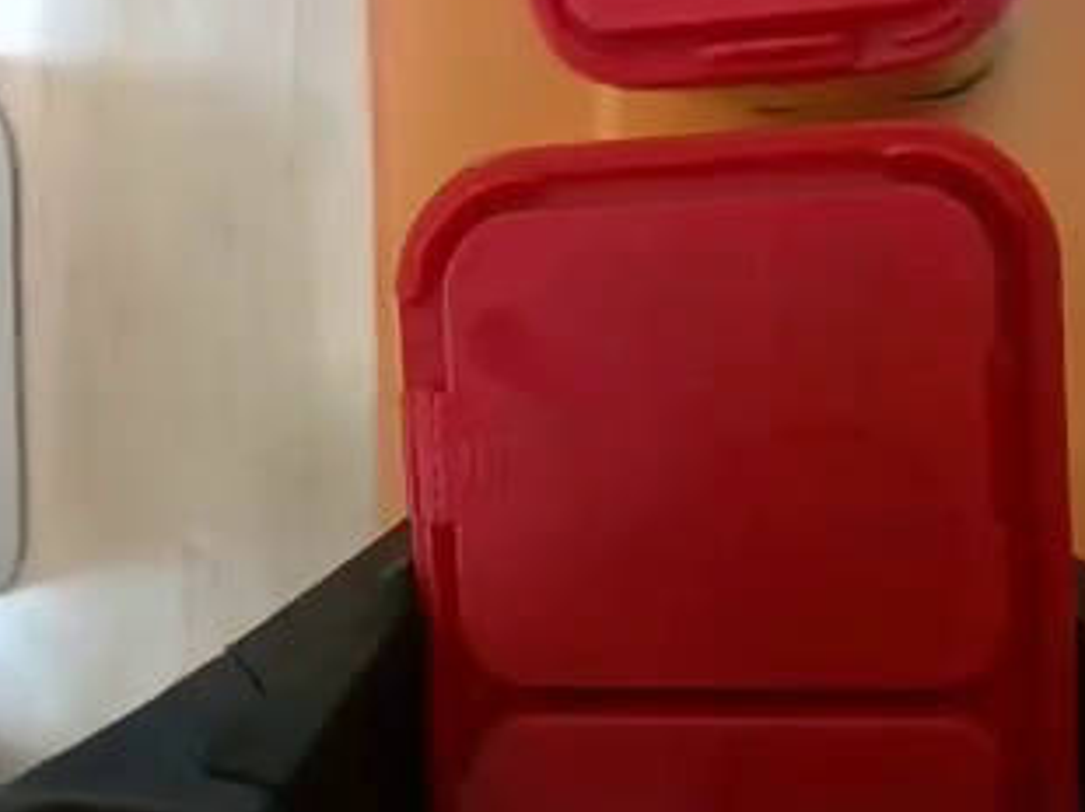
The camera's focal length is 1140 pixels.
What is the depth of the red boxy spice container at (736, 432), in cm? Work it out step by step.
True size ≈ 4.5 cm
Edges: (423, 576), (1066, 547)
Size in the image = sqrt((1066 - 423)^2 + (576 - 547)^2) = 644 px
Distance = focal length * true size / size in the image = 1140 * 4.5 / 644 = 8.0 cm
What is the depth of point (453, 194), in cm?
8.2
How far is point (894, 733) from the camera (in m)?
0.076
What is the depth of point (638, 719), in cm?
7.9
